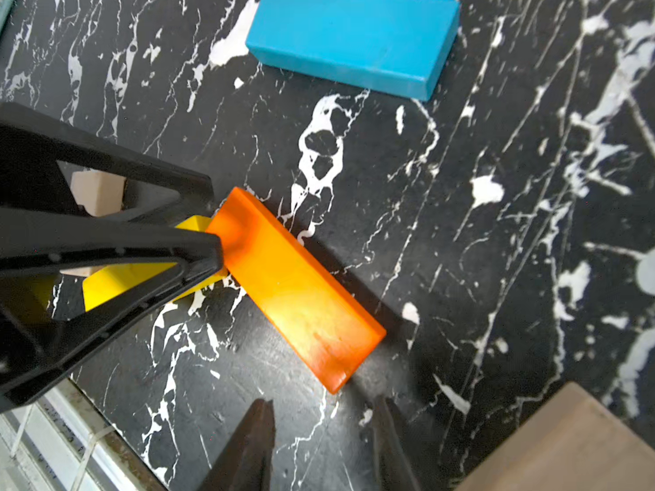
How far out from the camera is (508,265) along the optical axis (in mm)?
106

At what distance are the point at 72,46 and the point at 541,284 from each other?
0.33 metres

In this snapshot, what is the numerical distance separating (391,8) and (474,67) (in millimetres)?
39

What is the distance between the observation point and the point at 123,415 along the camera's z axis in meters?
0.17

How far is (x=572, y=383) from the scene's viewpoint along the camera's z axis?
0.10 metres

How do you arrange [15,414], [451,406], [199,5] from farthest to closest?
[15,414]
[199,5]
[451,406]

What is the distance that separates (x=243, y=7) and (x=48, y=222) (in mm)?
146

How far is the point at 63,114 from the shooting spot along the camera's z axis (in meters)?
0.22

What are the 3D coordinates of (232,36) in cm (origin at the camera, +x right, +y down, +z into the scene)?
(-5.3, -10.9, 16.4)

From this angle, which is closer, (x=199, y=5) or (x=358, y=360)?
(x=358, y=360)

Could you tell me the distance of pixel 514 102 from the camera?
11.0 cm

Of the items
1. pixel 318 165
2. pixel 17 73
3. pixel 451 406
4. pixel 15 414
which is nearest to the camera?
pixel 451 406

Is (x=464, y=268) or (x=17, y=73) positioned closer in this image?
(x=464, y=268)

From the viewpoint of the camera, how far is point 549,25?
0.356 feet

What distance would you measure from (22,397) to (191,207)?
0.270 ft

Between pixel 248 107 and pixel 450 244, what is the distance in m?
0.12

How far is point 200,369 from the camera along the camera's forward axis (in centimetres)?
15.1

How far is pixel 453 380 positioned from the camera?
4.29 inches

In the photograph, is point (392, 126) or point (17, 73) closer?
point (392, 126)

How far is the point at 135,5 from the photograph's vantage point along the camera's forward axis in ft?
0.65

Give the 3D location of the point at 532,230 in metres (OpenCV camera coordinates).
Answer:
(0.071, -0.005, 0.104)

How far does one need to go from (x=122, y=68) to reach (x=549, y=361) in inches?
10.84

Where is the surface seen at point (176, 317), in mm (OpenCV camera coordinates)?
(-82, 36, 160)
